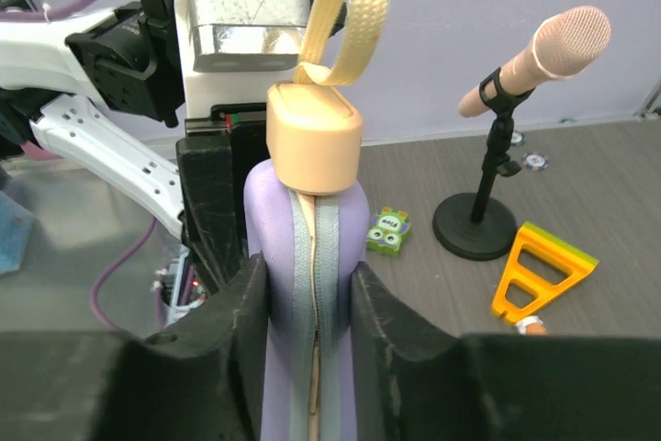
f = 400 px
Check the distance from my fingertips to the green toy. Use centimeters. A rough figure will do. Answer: About 41 centimeters
